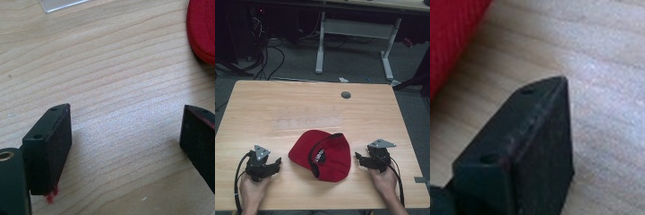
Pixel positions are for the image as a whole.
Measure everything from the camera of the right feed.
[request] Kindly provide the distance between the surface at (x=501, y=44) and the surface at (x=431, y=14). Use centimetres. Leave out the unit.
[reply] 2.1
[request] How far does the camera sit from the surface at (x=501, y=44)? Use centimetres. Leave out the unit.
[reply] 13.3
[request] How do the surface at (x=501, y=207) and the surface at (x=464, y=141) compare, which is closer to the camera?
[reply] surface at (x=501, y=207)
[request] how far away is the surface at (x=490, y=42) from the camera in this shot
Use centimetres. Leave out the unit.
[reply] 13.4
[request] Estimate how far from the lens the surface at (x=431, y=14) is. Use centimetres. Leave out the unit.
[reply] 13.8
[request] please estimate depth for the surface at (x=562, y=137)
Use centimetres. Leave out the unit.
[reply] 9.1
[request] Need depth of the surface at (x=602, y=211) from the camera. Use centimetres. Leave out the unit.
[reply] 10.6
